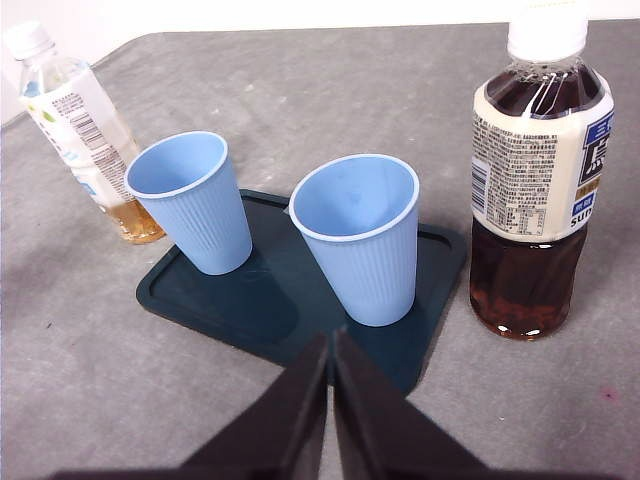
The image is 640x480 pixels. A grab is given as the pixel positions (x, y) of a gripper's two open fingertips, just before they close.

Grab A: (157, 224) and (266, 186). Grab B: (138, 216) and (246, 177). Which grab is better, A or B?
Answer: B

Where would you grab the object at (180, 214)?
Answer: [[139, 215], [241, 165]]

